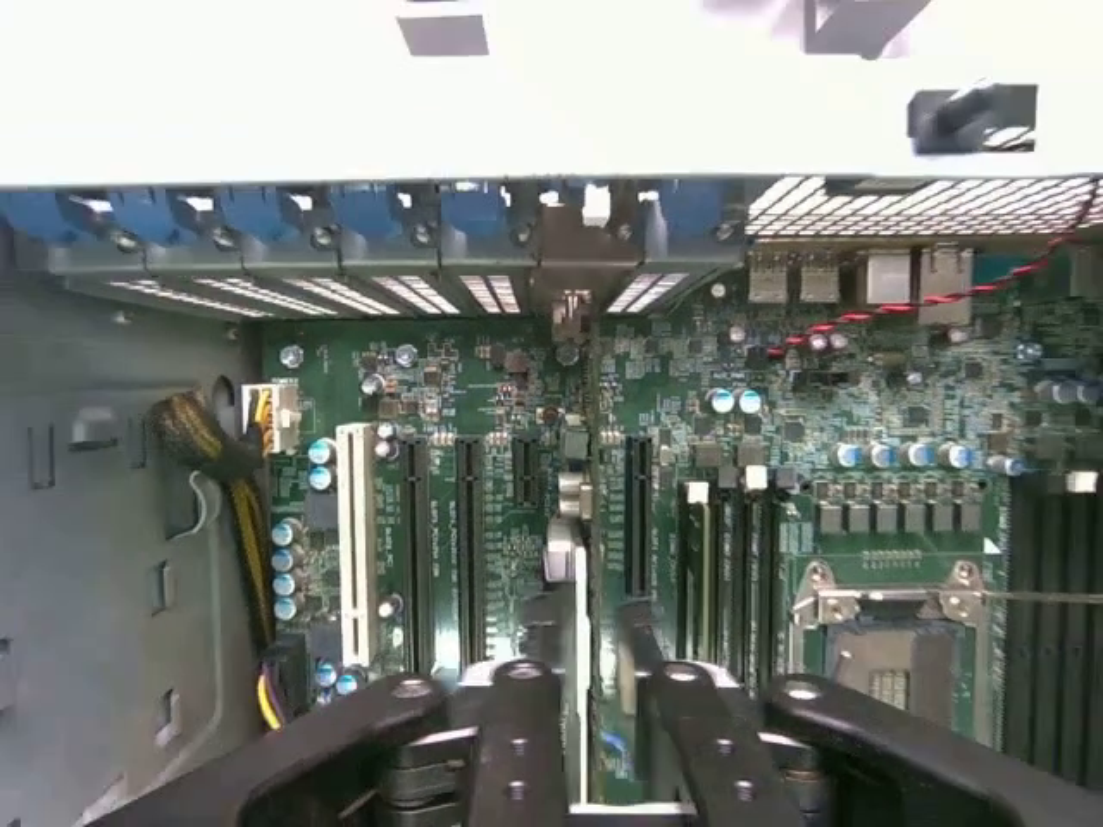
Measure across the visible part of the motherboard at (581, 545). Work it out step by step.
Actual size ≈ 28.8 cm
Endpoints: (273, 584), (1076, 485)
Size in pixels = √((1076 - 273)² + (584 - 485)²) = 809 px
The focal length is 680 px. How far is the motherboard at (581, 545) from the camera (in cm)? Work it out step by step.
Distance from the camera = focal length · actual size / size in pixels = 680 · 28.8 / 809 = 24.2 cm
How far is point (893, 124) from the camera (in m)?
0.098
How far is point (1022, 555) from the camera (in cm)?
25.3
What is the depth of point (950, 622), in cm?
25.3
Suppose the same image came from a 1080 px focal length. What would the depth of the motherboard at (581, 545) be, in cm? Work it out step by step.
Distance from the camera = focal length · actual size / size in pixels = 1080 · 28.8 / 809 = 38.4 cm
